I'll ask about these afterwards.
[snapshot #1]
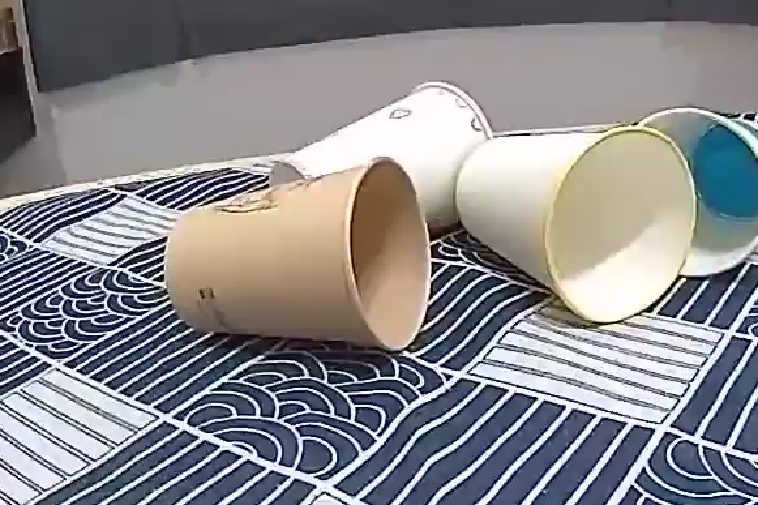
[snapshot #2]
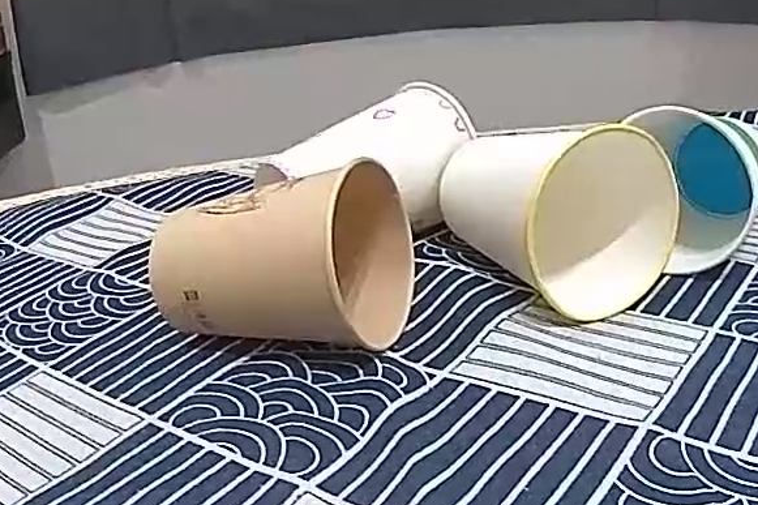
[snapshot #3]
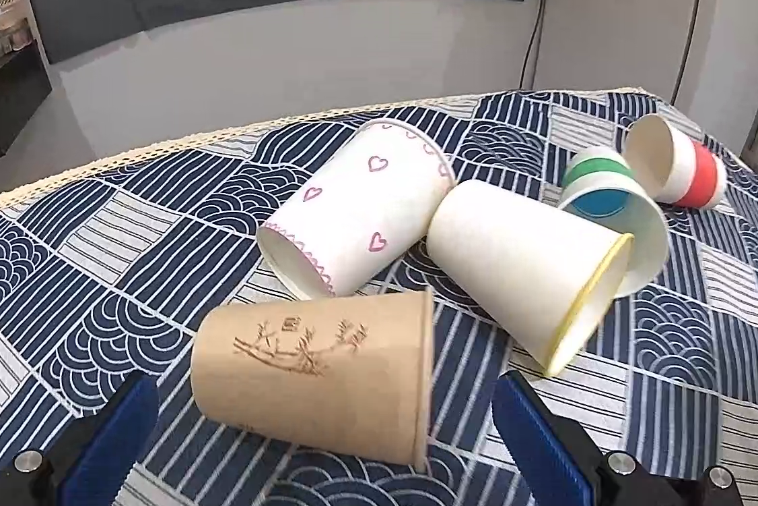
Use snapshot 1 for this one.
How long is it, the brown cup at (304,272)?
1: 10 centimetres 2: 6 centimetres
1

